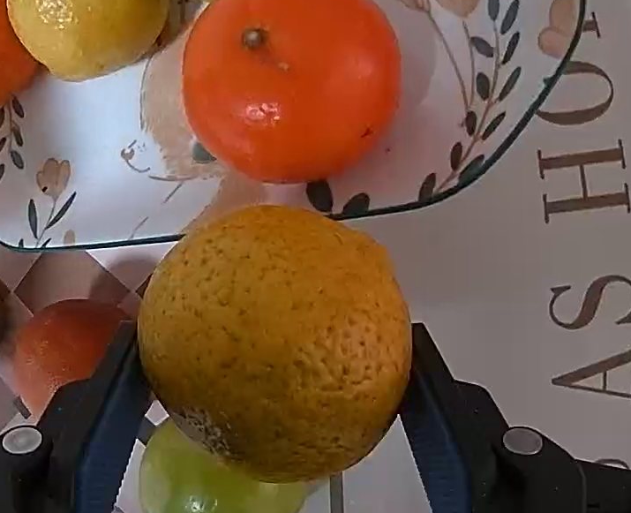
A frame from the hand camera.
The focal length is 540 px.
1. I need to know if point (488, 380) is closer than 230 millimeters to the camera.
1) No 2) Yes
2
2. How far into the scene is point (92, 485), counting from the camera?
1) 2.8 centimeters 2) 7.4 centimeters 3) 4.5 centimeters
2
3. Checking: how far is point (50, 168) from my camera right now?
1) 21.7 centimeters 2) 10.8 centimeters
1
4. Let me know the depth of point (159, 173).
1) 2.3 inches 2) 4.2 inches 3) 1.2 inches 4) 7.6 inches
4
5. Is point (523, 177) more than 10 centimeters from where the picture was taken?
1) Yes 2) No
1
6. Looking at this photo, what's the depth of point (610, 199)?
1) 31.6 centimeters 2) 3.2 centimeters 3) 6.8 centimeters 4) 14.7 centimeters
4
